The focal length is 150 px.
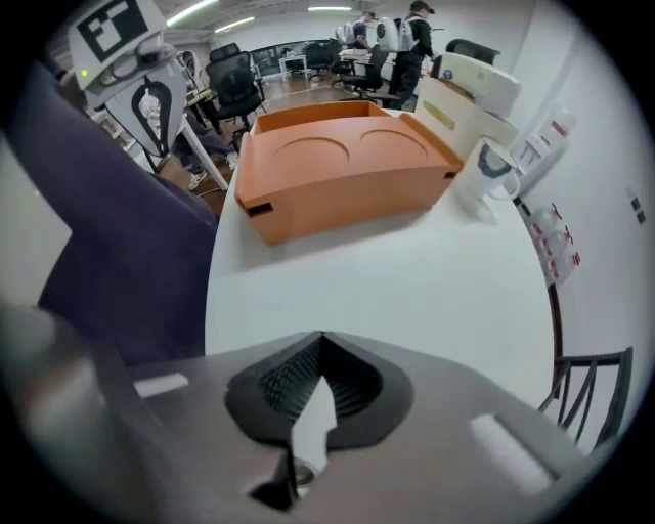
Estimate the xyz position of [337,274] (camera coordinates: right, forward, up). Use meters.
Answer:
(0.010, 0.178, -0.018)

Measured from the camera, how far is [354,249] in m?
0.187

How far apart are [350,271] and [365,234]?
53 millimetres

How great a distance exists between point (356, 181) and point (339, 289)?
11.4 cm

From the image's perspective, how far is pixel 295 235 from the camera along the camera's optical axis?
0.189m

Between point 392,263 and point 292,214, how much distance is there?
0.128 meters

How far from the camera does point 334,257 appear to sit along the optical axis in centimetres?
18.5

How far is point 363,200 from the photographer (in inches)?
6.35

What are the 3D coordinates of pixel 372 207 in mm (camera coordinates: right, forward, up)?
(52, 175, 62)

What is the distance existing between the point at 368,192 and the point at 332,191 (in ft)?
0.136

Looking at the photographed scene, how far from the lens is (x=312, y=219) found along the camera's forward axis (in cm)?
17.0

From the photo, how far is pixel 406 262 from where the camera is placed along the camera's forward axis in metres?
0.178

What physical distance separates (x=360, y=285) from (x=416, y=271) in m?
0.071

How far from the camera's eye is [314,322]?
0.163 metres

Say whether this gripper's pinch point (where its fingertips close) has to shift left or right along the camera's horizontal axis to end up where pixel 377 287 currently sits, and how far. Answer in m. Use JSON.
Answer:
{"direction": "right", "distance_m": 0.063}

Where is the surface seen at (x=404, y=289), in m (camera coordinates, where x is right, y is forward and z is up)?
(0.089, 0.168, -0.035)

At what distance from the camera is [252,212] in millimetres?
138

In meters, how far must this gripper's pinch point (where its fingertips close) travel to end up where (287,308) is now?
0.074

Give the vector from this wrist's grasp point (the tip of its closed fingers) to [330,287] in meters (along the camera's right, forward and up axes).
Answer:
(0.009, 0.067, 0.021)

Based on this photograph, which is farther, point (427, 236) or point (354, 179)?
point (427, 236)

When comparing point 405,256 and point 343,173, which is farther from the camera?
point 405,256

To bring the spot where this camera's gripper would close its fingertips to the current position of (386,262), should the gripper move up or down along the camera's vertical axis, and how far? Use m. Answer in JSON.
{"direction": "up", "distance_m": 0.049}

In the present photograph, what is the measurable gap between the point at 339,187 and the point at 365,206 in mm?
47

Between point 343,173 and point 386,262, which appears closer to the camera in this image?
point 343,173

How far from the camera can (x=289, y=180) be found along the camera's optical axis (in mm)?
138
